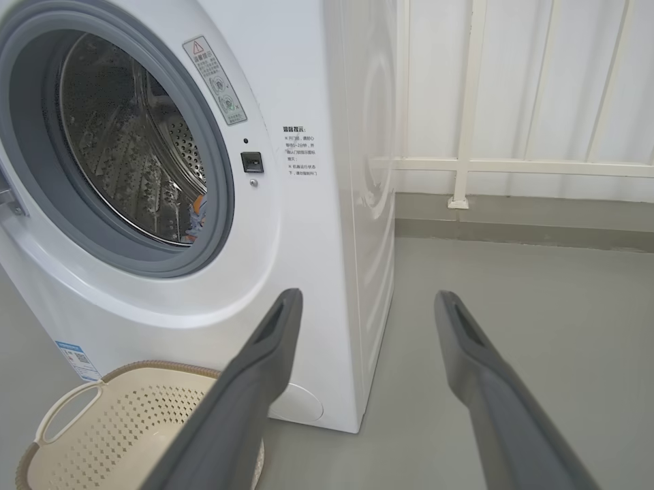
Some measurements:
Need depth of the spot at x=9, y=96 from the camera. Looks like 0.405 m.
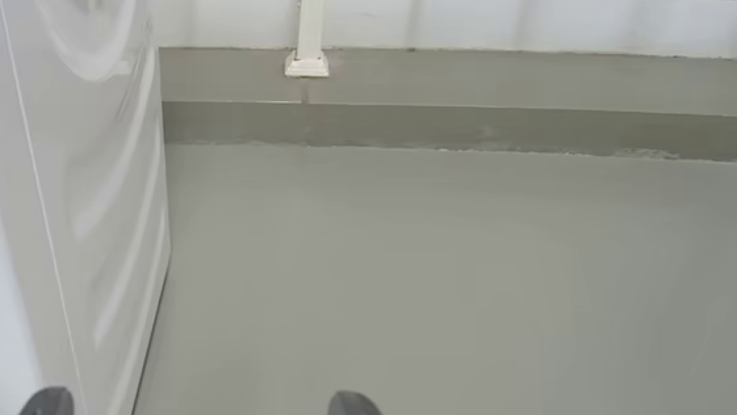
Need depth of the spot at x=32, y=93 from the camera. Looks like 0.287 m.
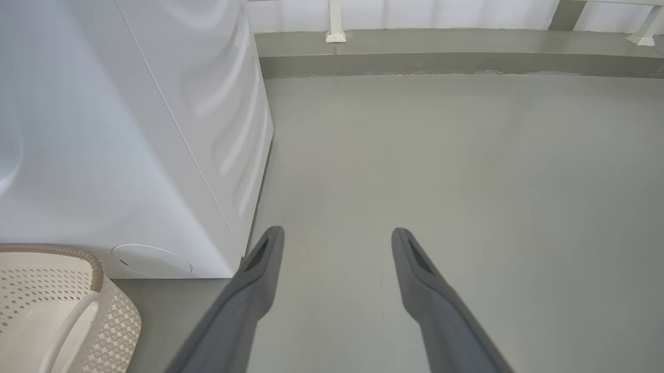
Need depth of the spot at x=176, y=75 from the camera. Looks like 0.268 m.
